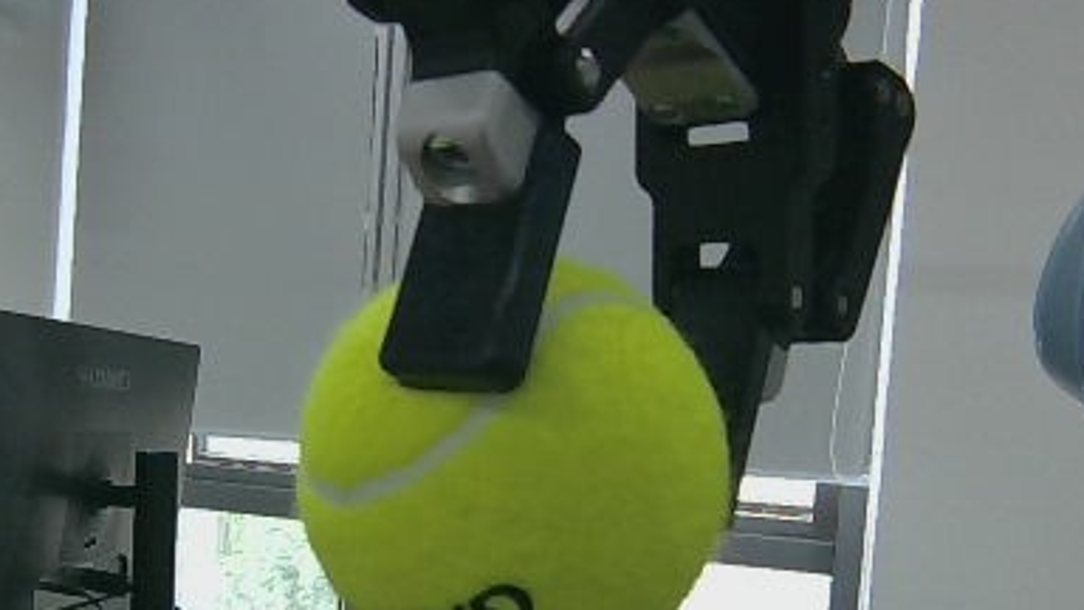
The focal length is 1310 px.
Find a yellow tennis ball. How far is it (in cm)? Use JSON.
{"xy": [515, 535], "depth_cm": 17.9}
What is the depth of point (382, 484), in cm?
18.5
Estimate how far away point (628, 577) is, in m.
0.183
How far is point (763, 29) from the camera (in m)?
0.228
